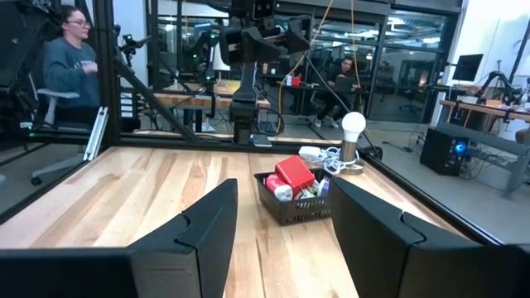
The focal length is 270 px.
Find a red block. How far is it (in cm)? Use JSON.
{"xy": [294, 173], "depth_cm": 45.3}
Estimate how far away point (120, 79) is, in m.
0.71
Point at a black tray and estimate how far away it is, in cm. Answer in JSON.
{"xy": [294, 198], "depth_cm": 44.9}
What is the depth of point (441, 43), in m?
4.32
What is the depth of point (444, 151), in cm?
313.5
